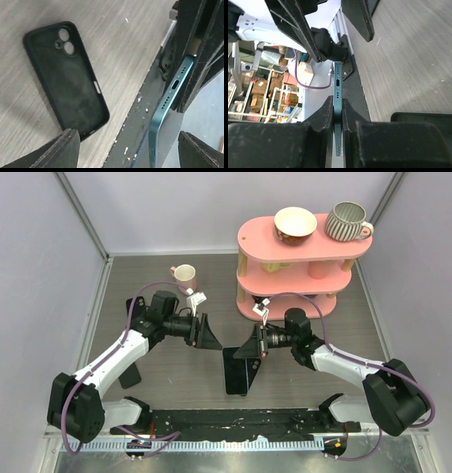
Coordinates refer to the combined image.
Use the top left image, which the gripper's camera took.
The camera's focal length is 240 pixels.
Query: Please report the distance between the lens and the case at (x=66, y=79). [cm]
Result: 31.4cm
Query: Where's the case at (x=66, y=79) relative to the claw, left or right?
Result: left
